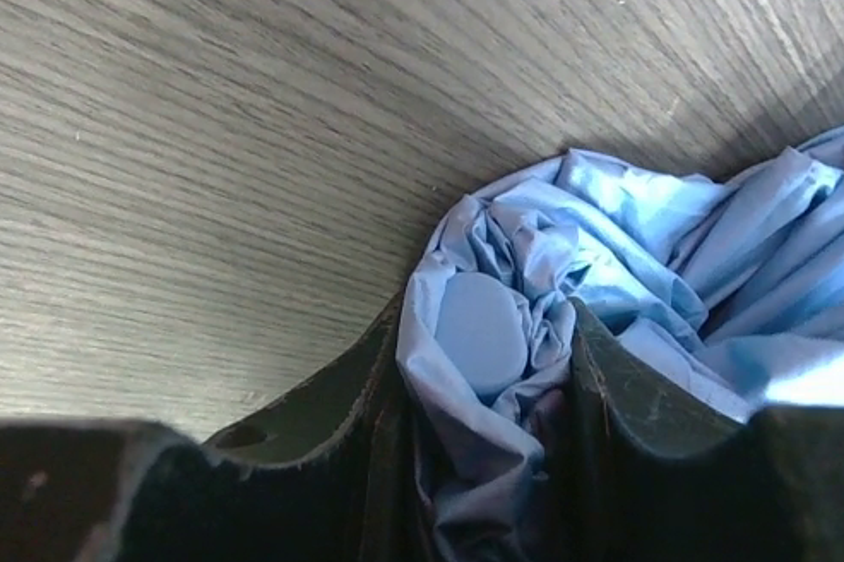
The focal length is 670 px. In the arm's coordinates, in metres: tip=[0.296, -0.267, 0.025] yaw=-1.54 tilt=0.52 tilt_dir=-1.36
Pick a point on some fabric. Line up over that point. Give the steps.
Fabric: pixel (824, 276)
Where the gripper would land: (466, 276)
Offset right in the image ≈ 0.079 m
Offset up in the image ≈ -0.006 m
Image right, in the arm's axes = (cos(yaw), sin(yaw)) = (cos(-1.54), sin(-1.54)) = (0.031, -1.000)
Image up, in the arm's axes = (-sin(yaw), cos(yaw)) = (1.000, 0.031)
Move = offset right × image right + offset up × image up = 0.079 × (0.031, -1.000) + (-0.006) × (1.000, 0.031) = (-0.004, -0.079) m
Target = tip + move = (0.296, -0.267) + (-0.004, -0.079) = (0.292, -0.346) m
Length of the move = √((-0.004)² + (-0.079)²) = 0.079 m
Lined up before moving (within 0.02 m)? 0.079 ≥ 0.02, so no
